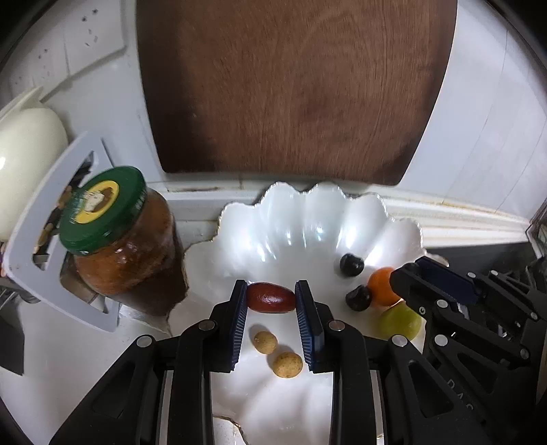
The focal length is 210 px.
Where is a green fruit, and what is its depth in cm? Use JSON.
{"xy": [399, 319], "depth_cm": 16.4}
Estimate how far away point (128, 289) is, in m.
0.128
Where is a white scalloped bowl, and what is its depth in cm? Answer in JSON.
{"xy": [295, 235], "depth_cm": 24.8}
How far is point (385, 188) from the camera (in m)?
0.261
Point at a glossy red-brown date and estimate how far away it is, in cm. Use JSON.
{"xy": [265, 297], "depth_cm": 11.2}
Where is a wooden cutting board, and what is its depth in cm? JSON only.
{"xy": [325, 88], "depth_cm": 13.5}
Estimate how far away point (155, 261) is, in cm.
13.7
